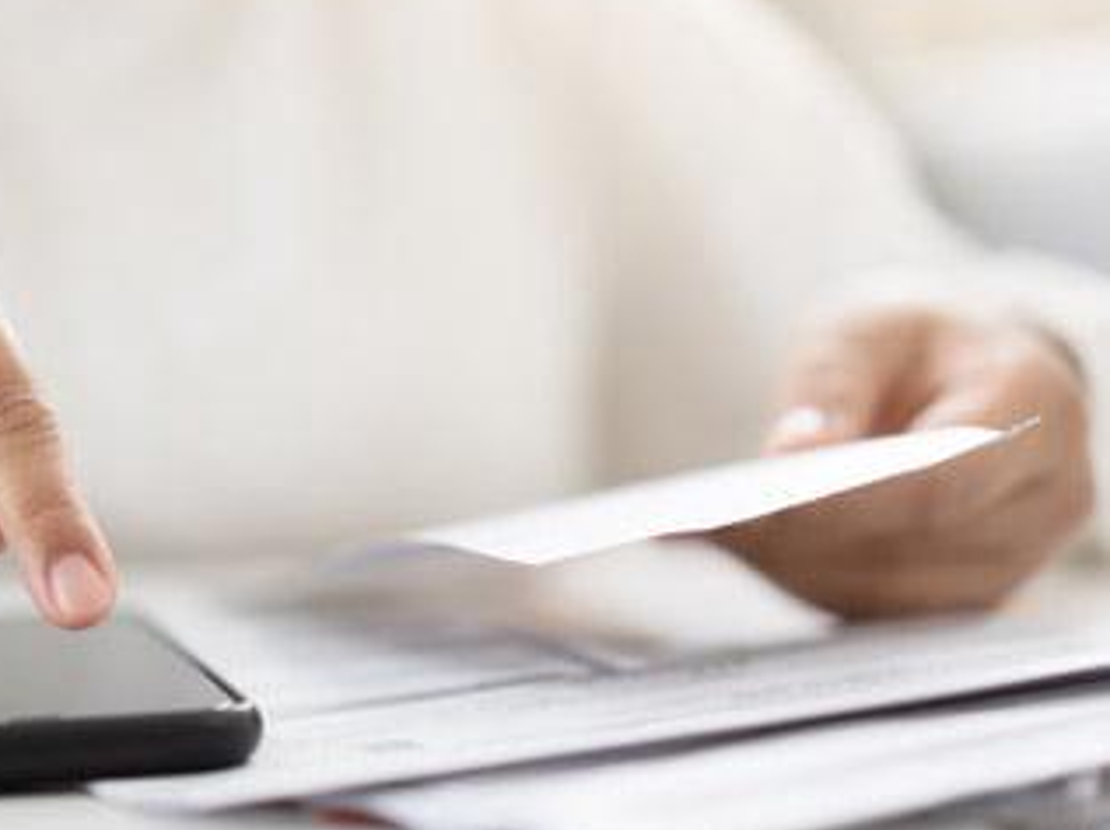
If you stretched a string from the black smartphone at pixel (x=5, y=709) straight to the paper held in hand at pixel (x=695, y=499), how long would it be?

12.8 centimeters

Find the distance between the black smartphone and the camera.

Maybe 53.1 centimeters.

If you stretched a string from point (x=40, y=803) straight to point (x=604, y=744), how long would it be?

Approximately 9.2 centimeters.

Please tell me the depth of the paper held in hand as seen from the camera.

That's 56.0 centimeters.

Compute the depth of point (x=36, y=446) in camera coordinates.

I'd estimate 55.0 centimeters.

